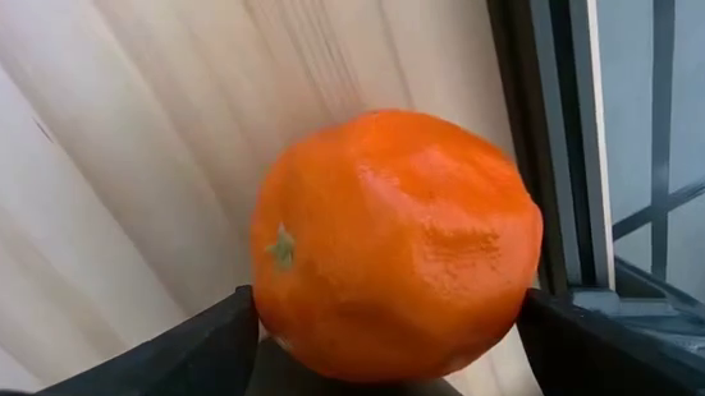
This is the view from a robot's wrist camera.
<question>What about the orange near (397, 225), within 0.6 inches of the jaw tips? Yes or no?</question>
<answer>no</answer>
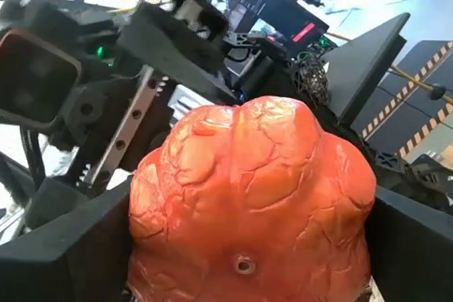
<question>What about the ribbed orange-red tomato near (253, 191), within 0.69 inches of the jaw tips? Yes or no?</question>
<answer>no</answer>
